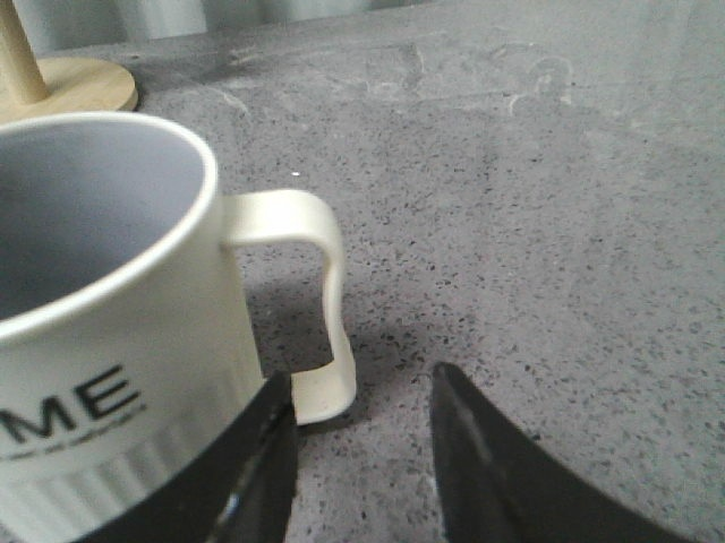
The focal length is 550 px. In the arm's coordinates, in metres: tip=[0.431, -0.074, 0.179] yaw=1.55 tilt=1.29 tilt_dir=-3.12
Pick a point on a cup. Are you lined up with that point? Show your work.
Cup: at (129, 361)
Where the gripper would land if lowered straight down: (398, 526)
Error right in the image ≈ -0.038 m
Error up in the image ≈ -0.007 m, ignoring height (the point only appears above the landing spot because of the viewpoint)
Image right, in the arm's axes = (cos(yaw), sin(yaw)) = (cos(1.55), sin(1.55)) = (0.021, 1.000)
Image up, in the arm's axes = (-sin(yaw), cos(yaw)) = (-1.000, 0.021)
Move = error right × image right + error up × image up = -0.038 × (0.021, 1.000) + (-0.007) × (-1.000, 0.021) = (0.006, -0.038) m
Target = tip + move = (0.431, -0.074) + (0.006, -0.038) = (0.437, -0.112) m
Length of the move = √(0.006² + (-0.038)²) = 0.038 m
Lined up (within 0.02 m)? 0.038 ≥ 0.02, so no
